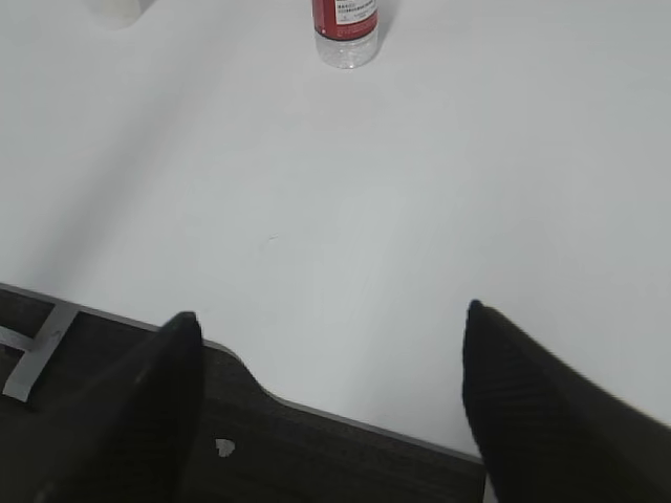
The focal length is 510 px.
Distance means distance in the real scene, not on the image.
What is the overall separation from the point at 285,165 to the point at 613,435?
1.267ft

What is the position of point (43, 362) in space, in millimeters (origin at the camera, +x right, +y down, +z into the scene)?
(-672, 295, 1184)

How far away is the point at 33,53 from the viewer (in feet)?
1.788

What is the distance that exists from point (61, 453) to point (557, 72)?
507 millimetres

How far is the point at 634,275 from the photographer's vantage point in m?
0.362

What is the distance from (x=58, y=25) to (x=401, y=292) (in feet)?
1.602

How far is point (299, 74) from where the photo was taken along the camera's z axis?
0.499m

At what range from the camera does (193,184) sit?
1.425 feet

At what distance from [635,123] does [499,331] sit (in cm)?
41.7

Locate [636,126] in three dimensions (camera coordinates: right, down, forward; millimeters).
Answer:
(252, -90, 437)

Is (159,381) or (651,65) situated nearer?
(159,381)

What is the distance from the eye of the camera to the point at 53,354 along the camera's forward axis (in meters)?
1.192

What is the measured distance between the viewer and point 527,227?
0.389 meters

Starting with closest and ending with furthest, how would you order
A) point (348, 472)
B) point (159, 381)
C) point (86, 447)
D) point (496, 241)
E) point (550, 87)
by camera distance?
1. point (86, 447)
2. point (159, 381)
3. point (496, 241)
4. point (550, 87)
5. point (348, 472)

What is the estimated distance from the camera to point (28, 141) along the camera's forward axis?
0.476 meters

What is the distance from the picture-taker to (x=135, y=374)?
87 millimetres

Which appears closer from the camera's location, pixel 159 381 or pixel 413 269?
pixel 159 381

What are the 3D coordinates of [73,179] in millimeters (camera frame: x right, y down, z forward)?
(-228, -46, 449)

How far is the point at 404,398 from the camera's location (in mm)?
328

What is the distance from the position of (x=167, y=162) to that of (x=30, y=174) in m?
0.120

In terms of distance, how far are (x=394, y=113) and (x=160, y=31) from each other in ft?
0.907

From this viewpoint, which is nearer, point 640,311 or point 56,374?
point 640,311

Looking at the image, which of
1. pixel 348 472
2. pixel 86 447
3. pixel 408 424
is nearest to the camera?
pixel 86 447
